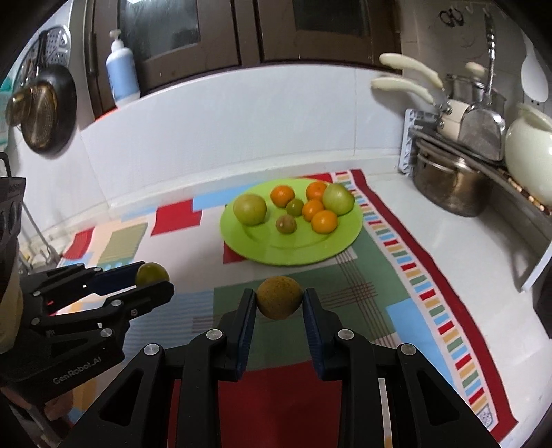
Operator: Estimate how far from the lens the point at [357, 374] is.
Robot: Roughly 56 mm
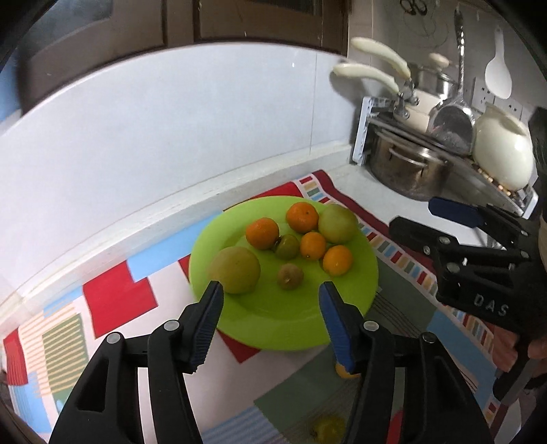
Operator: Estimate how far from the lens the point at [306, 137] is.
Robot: Roughly 348 mm
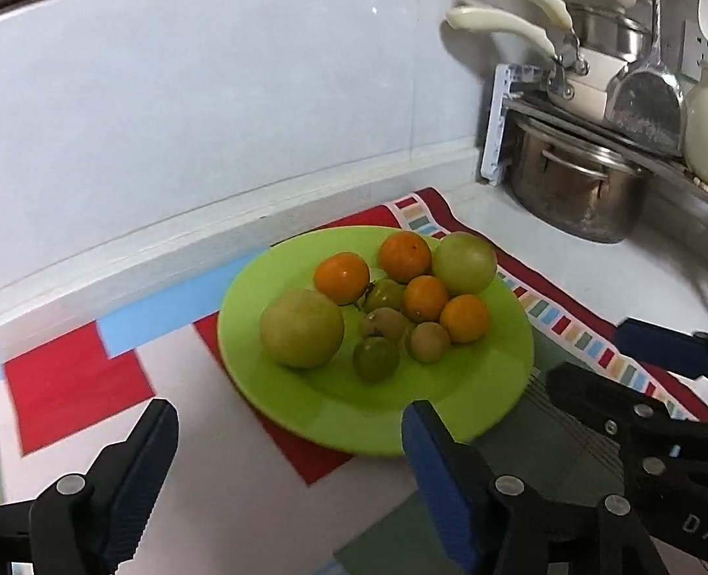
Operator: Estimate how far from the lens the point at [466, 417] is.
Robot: Roughly 215 mm
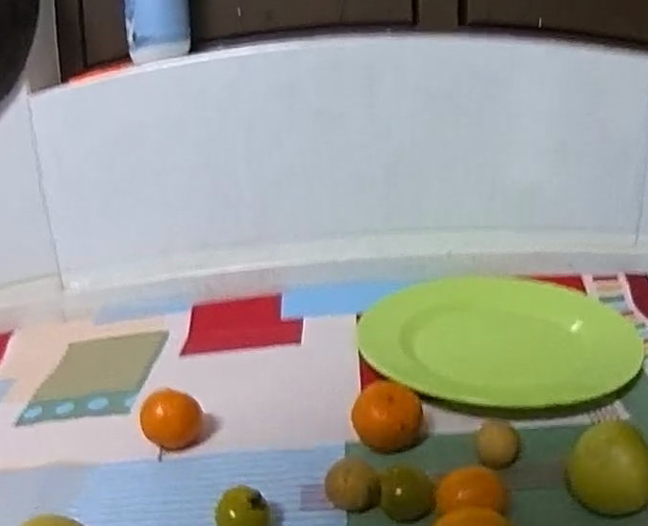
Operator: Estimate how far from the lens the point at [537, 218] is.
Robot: Roughly 554 mm
